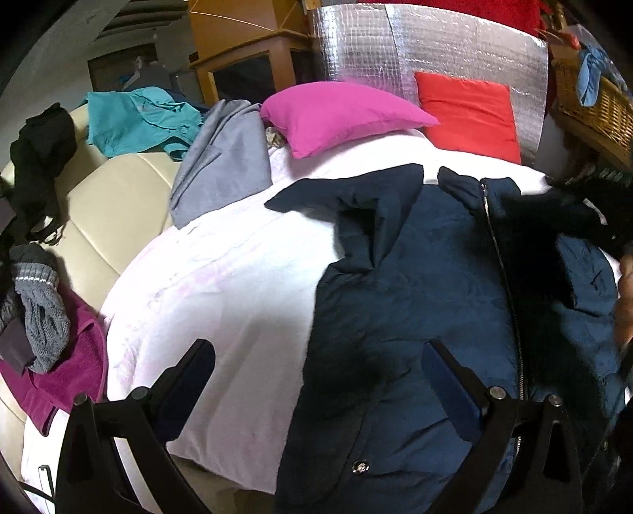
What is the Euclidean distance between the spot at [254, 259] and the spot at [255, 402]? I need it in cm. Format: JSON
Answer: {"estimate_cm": 21.0}
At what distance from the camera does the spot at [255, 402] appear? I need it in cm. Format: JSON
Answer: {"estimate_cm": 21.4}
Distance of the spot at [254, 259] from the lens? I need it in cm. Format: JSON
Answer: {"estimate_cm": 35.7}
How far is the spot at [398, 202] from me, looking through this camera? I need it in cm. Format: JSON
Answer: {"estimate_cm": 25.3}
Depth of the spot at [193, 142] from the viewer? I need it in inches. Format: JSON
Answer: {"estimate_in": 19.9}
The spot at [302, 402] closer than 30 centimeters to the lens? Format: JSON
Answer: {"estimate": true}
